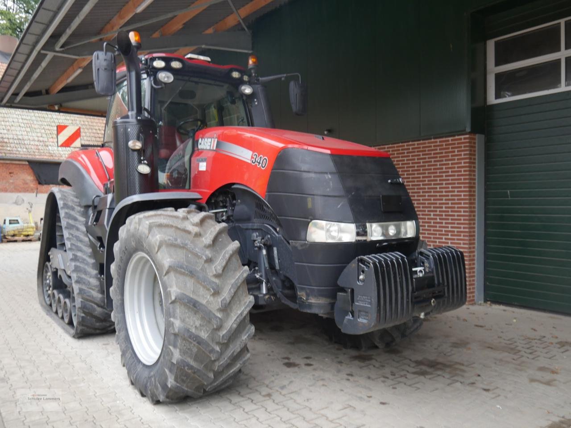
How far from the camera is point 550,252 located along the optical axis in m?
6.64

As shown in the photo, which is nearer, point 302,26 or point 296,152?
point 296,152

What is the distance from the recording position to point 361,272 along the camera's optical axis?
3.30 meters

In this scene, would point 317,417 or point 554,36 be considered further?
point 554,36

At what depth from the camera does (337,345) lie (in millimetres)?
4934

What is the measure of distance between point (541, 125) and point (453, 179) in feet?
4.43

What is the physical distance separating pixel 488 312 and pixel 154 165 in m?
4.95

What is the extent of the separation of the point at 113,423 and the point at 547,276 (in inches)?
229

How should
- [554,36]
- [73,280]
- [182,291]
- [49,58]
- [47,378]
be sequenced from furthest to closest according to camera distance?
[49,58], [554,36], [73,280], [47,378], [182,291]

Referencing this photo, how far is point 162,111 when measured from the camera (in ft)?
14.8

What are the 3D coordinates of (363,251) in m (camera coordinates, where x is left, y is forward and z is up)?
(-0.56, 3.53, -0.27)

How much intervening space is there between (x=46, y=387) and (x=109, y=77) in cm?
257

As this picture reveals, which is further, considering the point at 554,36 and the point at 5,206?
the point at 5,206

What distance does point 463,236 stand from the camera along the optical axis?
23.6ft

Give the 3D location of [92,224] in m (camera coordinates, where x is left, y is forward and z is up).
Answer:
(2.11, 5.36, -0.11)

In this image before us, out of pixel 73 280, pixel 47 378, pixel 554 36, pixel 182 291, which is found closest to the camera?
pixel 182 291

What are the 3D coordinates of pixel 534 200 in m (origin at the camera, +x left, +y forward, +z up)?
(-3.45, 6.81, 0.19)

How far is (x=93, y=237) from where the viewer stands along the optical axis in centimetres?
542

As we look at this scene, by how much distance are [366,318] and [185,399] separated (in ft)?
4.85

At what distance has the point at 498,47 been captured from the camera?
716cm

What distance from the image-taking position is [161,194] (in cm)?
383

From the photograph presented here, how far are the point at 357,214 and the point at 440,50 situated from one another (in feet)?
15.9

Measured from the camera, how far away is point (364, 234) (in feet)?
11.4
